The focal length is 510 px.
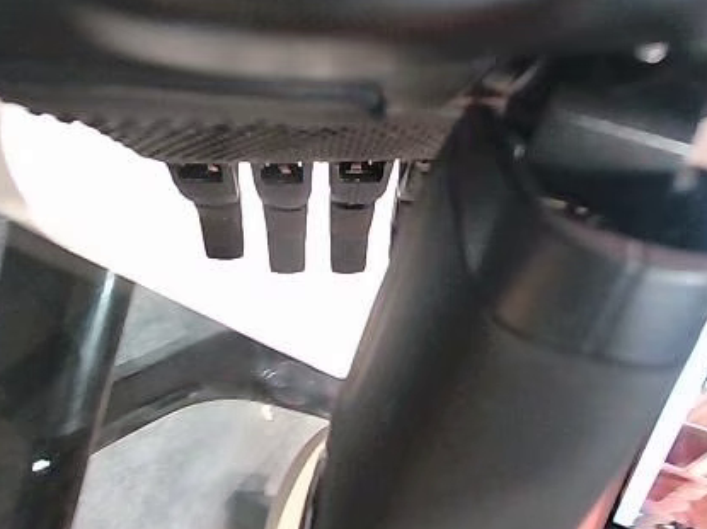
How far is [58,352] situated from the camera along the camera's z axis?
11.09 inches

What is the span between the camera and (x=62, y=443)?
286mm

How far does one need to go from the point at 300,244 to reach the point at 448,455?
4.57 inches

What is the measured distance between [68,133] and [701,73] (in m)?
0.20

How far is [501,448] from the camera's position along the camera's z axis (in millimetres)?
66

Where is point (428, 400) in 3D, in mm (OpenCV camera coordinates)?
(10, 18, 69)

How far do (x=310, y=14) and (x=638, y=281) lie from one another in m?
0.04

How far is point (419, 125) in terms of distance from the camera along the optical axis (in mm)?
68

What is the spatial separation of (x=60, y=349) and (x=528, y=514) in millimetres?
288

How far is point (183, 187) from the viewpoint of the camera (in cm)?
13.3

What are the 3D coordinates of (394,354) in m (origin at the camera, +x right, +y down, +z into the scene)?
(0.006, 0.013, 0.072)

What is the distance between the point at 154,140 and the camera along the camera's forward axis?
0.08 m

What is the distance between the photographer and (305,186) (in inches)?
5.39

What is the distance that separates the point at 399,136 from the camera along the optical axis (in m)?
0.07

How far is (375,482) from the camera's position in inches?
3.03

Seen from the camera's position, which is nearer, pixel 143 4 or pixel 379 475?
pixel 143 4

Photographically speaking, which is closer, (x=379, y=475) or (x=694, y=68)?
(x=694, y=68)

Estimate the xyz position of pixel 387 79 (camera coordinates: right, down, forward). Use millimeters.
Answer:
(4, -20, 57)

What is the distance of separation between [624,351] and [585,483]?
0.02 metres
